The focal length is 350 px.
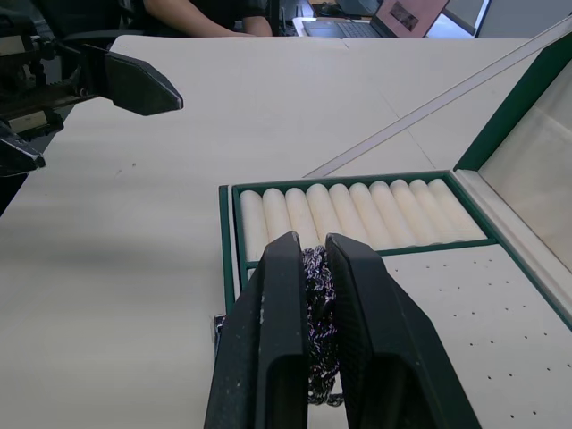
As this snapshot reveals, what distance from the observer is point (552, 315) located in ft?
0.547

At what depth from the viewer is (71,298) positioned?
224 millimetres

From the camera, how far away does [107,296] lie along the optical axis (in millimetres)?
227

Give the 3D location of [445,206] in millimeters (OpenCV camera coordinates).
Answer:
(102, -3, 223)

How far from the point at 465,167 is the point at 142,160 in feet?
0.915

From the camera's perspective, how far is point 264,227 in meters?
0.207

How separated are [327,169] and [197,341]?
0.134 m

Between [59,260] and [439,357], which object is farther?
[59,260]

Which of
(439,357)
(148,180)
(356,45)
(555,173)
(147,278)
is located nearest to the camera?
(439,357)

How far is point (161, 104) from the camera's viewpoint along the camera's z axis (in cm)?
18.1

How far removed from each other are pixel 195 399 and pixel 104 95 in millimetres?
175

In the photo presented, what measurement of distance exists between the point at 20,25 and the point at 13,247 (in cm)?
15.8

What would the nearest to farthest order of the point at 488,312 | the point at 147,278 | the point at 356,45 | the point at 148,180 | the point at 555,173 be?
the point at 488,312
the point at 555,173
the point at 147,278
the point at 148,180
the point at 356,45

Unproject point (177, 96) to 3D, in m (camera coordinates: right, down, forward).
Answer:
(-0.056, -0.059, 0.178)

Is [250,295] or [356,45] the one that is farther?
[356,45]

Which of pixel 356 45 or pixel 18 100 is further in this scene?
pixel 356 45

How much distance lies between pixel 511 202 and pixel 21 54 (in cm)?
29.2

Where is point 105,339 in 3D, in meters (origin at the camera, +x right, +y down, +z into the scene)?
(-0.107, 0.075, 0.206)

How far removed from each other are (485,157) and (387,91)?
263mm

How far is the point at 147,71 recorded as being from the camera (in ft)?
0.589

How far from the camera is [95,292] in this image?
0.228 meters

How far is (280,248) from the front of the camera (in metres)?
0.087

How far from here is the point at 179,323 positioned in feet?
0.709
